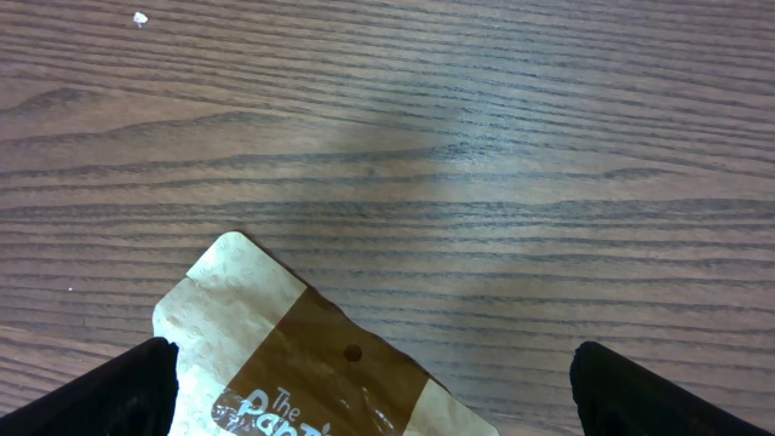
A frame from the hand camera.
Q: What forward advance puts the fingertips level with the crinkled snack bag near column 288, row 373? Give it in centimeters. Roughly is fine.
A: Approx. 5 centimeters.
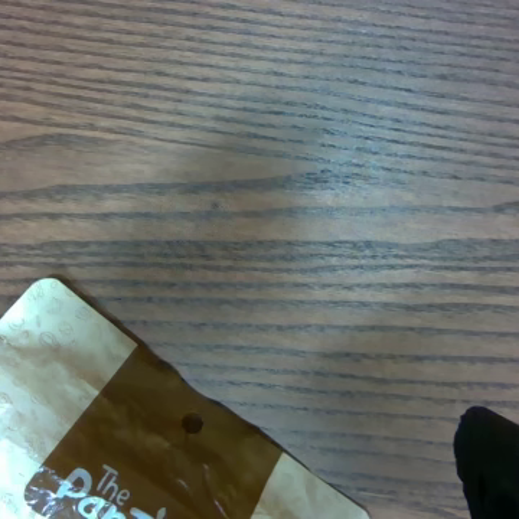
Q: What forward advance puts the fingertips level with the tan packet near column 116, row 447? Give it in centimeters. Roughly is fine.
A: Approx. 4 centimeters.
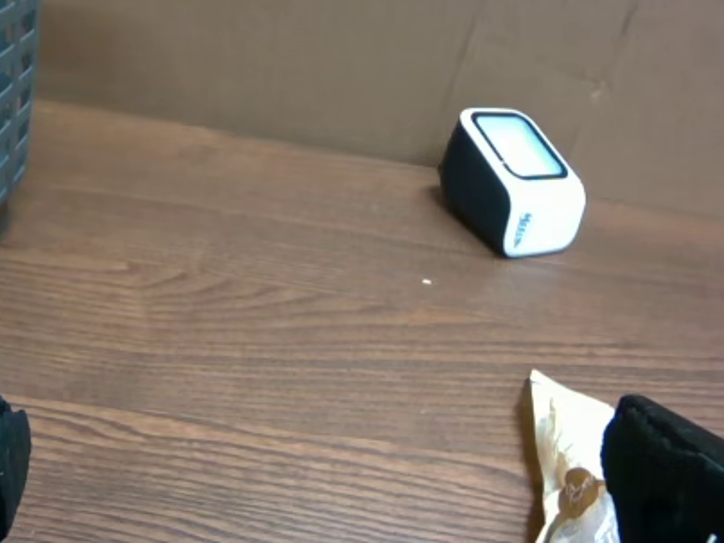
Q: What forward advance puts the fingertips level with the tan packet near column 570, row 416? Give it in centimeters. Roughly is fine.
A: Approx. 16 centimeters.
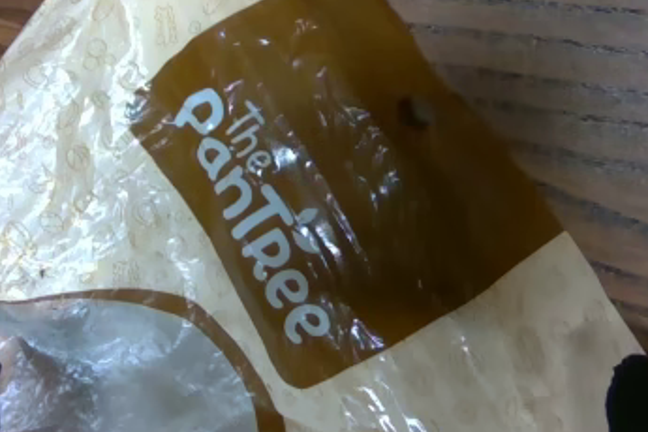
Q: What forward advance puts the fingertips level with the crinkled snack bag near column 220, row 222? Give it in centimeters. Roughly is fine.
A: Approx. 4 centimeters.
